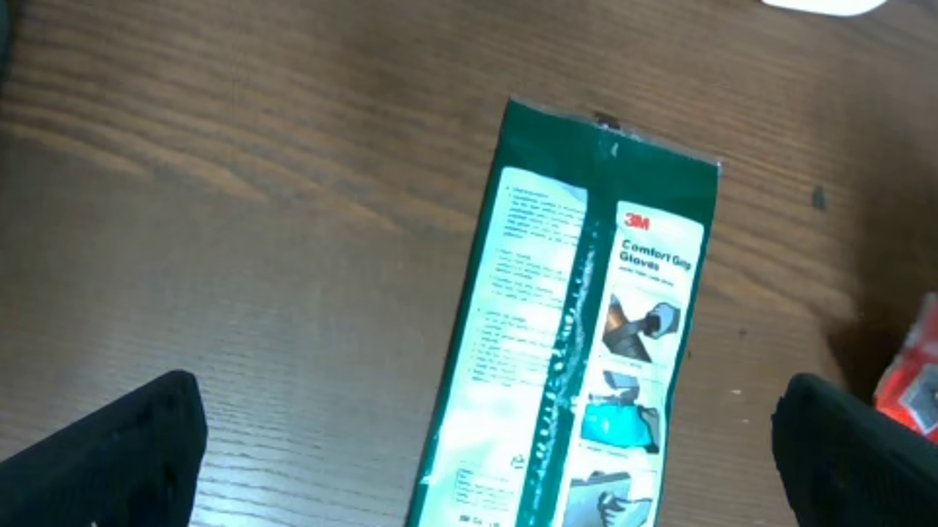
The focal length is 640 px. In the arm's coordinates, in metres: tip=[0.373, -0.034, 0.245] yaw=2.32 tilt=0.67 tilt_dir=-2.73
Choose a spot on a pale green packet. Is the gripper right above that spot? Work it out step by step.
Pale green packet: at (547, 440)
Spot straight below the gripper: (363, 323)
Offset right in the picture ≈ 0.098 m
Offset up in the picture ≈ -0.062 m
Picture right, in the arm's axes = (cos(yaw), sin(yaw)) = (cos(2.32), sin(2.32)) = (-0.681, 0.732)
Picture up, in the arm's axes = (-sin(yaw), cos(yaw)) = (-0.732, -0.681)
Move = offset right × picture right + offset up × picture up = 0.098 × (-0.681, 0.732) + (-0.062) × (-0.732, -0.681) = (-0.021, 0.114) m
New position = tip + move = (0.373, -0.034) + (-0.021, 0.114) = (0.352, 0.080) m
Length of the move = √((-0.021)² + 0.114²) = 0.116 m
Lined up (within 0.02 m)? 0.116 ≥ 0.02, so no
